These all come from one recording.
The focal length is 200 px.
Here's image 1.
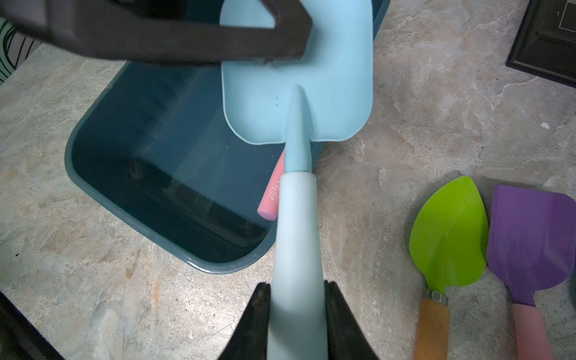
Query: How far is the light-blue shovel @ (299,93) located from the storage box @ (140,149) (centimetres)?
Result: 25.2 centimeters.
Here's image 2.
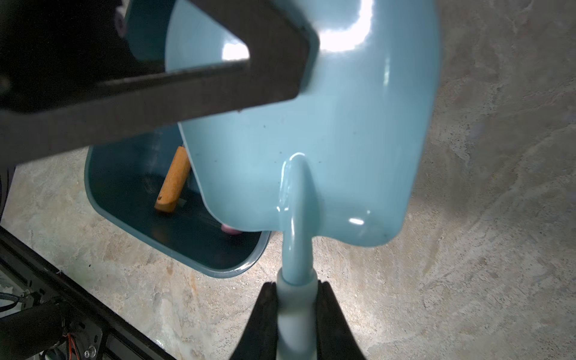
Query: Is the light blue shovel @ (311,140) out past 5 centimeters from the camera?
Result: Yes.
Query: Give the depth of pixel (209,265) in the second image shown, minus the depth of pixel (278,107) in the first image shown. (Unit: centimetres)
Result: 5.7 centimeters.
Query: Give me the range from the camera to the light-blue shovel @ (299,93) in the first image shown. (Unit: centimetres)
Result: 12.1 centimeters.
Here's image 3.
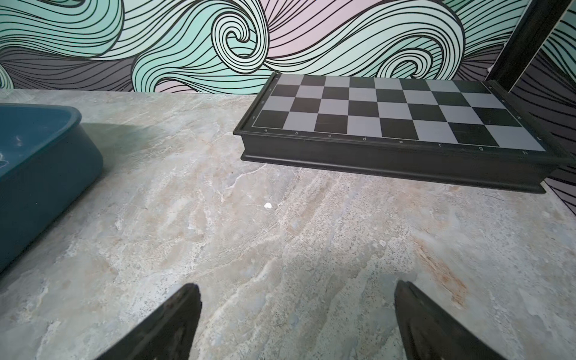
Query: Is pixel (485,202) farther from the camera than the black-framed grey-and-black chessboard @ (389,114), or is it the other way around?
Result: The black-framed grey-and-black chessboard @ (389,114).
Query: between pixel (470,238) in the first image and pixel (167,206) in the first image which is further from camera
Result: Pixel (167,206) in the first image.
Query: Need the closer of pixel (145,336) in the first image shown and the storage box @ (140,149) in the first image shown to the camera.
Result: Pixel (145,336) in the first image shown.
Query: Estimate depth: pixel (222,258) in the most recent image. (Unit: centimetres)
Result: 18.3 centimeters.
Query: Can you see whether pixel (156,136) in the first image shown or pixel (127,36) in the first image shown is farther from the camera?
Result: Pixel (156,136) in the first image shown.
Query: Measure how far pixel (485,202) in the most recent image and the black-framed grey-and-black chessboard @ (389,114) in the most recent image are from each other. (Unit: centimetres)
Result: 13.8 centimeters.
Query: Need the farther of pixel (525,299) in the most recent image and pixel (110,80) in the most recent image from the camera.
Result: Pixel (110,80) in the most recent image.
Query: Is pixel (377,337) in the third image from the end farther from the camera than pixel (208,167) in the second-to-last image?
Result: Yes.
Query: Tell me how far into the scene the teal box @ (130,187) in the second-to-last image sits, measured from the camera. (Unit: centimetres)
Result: 27.2 centimeters.
